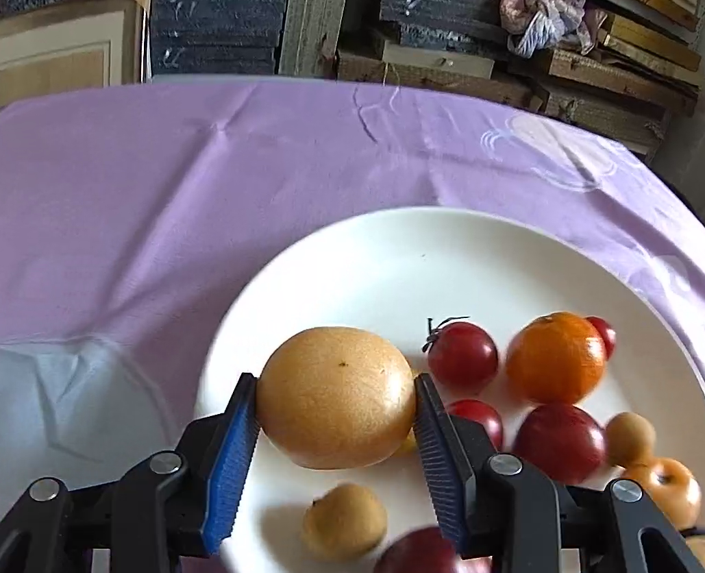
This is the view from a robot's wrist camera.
Operator: Locate any cloth with one point.
Robot: (62, 222)
Operator: Point to a tan pear, then give the depth in millimetres.
Robot: (336, 398), 101 mm
Operator: Can you tell me whether the plate at (390, 256) or the spot at pixel (79, 418) is closer to the camera?
Robot: The spot at pixel (79, 418).
Operator: distance between the spot at pixel (214, 537) and the spot at pixel (594, 67) in millimetres?
Robot: Approx. 1397 mm.
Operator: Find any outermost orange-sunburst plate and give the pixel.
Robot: Not found.
